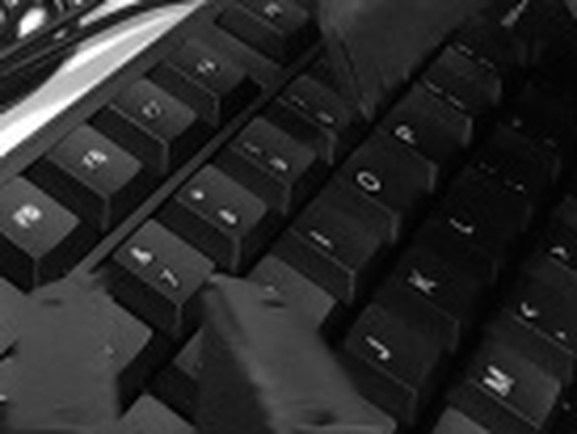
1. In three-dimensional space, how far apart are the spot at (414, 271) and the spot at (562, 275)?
about 31 millimeters
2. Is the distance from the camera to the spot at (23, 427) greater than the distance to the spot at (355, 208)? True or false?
false
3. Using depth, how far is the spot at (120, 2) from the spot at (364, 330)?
about 117 millimeters
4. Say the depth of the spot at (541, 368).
about 168 millimeters
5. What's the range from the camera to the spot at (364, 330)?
about 159 millimeters
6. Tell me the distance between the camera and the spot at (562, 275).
about 186 millimeters
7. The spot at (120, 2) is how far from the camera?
about 231 millimeters
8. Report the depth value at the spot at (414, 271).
about 172 millimeters
